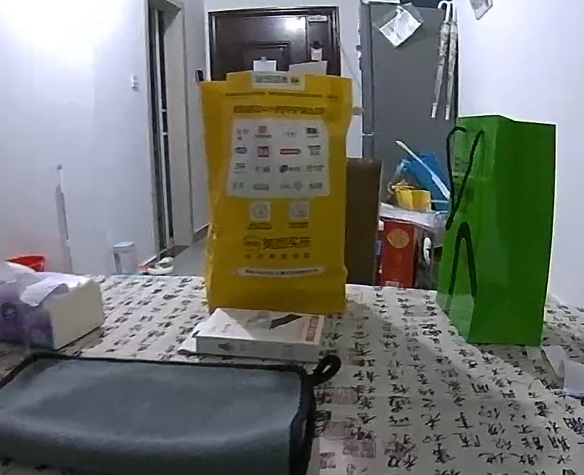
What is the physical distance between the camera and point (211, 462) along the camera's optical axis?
0.339 metres

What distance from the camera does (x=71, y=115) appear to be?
2.850 meters

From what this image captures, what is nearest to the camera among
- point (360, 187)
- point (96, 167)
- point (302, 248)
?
point (302, 248)

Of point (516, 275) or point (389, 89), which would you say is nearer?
point (516, 275)

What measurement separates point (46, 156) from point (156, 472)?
2946mm

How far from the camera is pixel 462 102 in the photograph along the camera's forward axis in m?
2.946

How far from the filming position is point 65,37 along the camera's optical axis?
2.776 m

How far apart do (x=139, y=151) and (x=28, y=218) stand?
2.867 feet

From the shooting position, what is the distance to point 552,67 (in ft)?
4.595

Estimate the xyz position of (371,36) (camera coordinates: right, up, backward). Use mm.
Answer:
(488, 1212, -3054)

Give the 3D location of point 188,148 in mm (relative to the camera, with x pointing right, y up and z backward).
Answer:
(-848, 770, -4528)

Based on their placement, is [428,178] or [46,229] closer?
[428,178]

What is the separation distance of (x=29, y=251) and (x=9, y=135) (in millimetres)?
733

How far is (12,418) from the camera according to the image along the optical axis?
0.371m

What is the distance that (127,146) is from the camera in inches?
129.91

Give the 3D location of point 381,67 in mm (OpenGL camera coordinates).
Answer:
(540, 1020, -3079)

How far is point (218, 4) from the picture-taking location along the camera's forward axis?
4720 millimetres

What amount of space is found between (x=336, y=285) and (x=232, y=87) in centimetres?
27.9

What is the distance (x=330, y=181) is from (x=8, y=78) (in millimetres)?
2905

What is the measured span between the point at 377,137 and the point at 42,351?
2817 mm

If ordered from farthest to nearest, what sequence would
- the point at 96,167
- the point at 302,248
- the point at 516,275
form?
the point at 96,167 → the point at 302,248 → the point at 516,275

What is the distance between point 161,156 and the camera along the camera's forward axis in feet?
12.970

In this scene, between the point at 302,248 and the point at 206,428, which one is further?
the point at 302,248
